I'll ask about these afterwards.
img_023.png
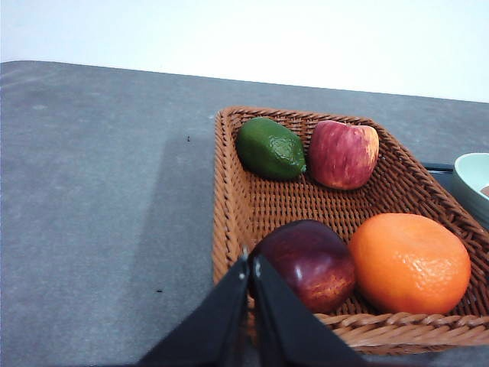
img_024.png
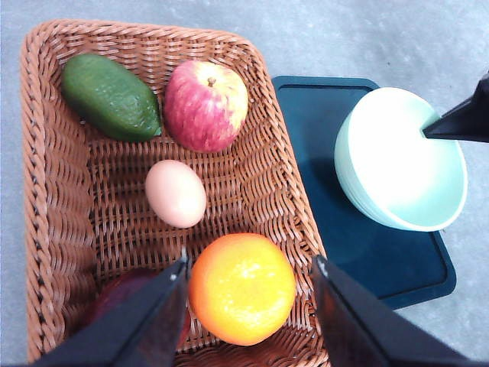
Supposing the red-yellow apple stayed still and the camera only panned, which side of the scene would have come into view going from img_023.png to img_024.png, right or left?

right

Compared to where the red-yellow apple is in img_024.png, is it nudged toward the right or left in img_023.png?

right

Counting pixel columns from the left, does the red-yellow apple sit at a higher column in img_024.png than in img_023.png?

no

